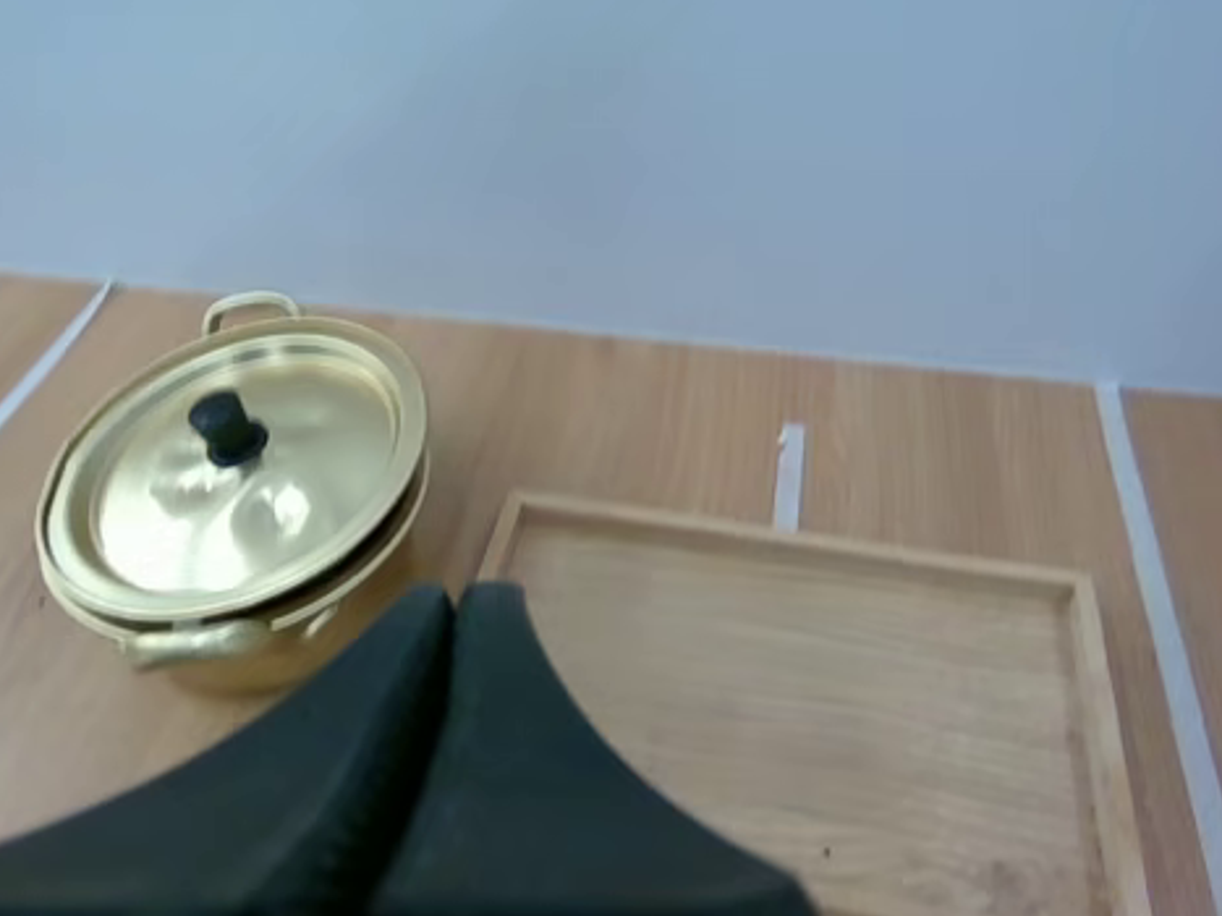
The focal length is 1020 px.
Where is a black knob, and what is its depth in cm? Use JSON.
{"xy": [234, 438], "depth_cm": 39.0}
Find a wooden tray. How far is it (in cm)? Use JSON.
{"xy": [885, 718], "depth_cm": 37.7}
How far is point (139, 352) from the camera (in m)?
0.550
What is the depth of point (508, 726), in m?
0.082
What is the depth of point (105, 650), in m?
0.421
